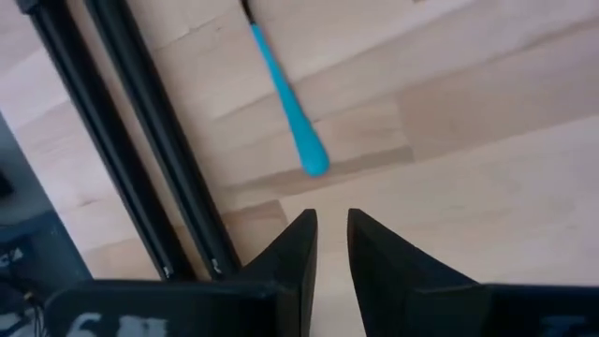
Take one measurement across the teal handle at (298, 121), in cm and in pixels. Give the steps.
Actual size ≈ 11.1 cm
Opposite edges: (257, 24), (321, 174)
Apparent size = sqrt((321 - 257)^2 + (174 - 24)^2) = 163 px
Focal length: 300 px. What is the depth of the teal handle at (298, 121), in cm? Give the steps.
Distance = focal length * actual size / apparent size = 300 * 11.1 / 163 = 20.4 cm
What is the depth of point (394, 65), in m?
0.189
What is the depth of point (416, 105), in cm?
19.2
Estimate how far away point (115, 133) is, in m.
0.250
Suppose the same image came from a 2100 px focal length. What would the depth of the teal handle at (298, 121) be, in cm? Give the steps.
Distance = focal length * actual size / apparent size = 2100 * 11.1 / 163 = 143.0 cm
